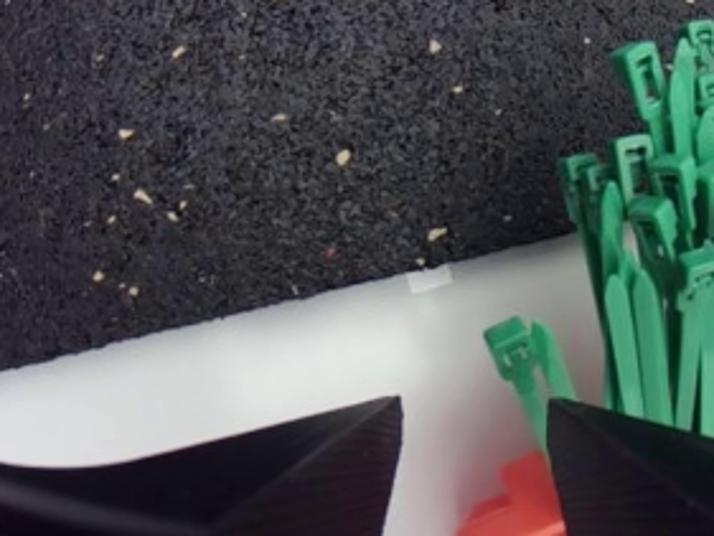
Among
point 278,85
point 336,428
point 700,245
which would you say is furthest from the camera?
point 278,85

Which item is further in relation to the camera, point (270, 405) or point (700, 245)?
point (270, 405)

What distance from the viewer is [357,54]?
174 millimetres

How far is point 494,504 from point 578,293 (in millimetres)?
84

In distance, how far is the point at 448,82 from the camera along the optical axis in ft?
0.581

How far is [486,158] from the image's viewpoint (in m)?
0.181

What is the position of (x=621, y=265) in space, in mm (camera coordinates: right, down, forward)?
(51, 0, 104)

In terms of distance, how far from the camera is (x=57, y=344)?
173 mm

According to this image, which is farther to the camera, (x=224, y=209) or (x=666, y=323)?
(x=224, y=209)

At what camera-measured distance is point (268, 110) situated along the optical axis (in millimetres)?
173

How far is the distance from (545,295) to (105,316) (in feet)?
0.492

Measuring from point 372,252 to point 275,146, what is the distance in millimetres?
45

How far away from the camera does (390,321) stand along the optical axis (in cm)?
19.2

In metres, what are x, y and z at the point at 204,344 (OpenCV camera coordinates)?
(-0.051, 0.025, 0.185)

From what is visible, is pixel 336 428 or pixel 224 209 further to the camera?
pixel 224 209

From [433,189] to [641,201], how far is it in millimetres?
87

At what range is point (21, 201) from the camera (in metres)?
0.167

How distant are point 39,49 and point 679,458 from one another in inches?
7.99

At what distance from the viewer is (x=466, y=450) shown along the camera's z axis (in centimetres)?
20.0

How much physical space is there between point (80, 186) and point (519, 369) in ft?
0.468

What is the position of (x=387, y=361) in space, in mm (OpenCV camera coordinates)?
(10, 32, 193)

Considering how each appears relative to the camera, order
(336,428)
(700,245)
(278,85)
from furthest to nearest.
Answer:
(278,85), (700,245), (336,428)

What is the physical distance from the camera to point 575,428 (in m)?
0.080
